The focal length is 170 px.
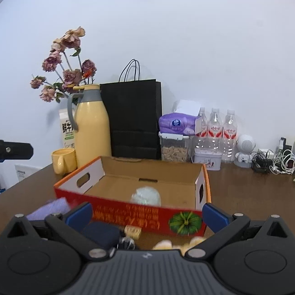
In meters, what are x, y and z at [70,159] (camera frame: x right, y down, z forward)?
(-0.282, 0.040, 0.575)

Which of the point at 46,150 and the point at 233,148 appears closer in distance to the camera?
the point at 233,148

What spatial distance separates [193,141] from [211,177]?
18.7 centimetres

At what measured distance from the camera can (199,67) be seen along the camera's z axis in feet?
2.069

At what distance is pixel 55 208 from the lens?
0.841 ft

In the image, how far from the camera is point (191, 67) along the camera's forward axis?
639 mm

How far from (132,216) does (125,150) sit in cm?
41.8

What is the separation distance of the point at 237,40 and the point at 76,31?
634mm

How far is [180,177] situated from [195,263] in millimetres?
450

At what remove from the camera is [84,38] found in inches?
28.23

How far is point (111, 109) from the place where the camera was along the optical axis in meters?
0.671

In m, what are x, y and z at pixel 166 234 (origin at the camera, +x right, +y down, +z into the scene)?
(0.036, 0.162, 0.287)

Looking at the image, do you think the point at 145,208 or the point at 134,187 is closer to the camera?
the point at 145,208

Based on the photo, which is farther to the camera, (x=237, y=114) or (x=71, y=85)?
(x=237, y=114)

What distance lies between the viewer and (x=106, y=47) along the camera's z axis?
70.6cm

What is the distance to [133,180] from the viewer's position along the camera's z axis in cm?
51.8

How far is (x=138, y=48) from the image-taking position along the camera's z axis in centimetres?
67.1
